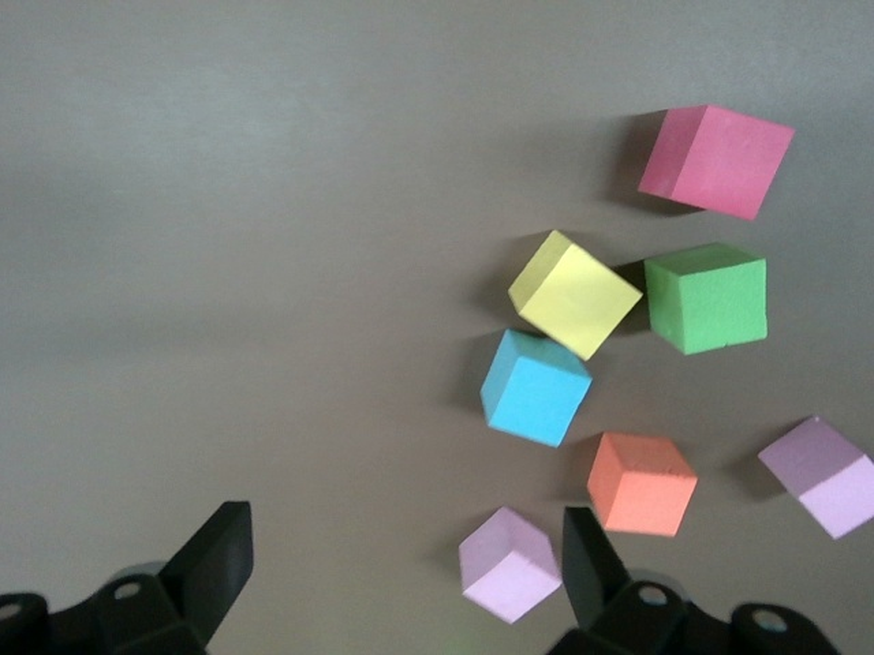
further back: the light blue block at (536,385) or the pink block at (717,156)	the light blue block
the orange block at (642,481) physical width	9 centimeters
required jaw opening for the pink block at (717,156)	8 centimeters
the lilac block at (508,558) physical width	9 centimeters
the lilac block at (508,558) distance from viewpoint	45 centimeters
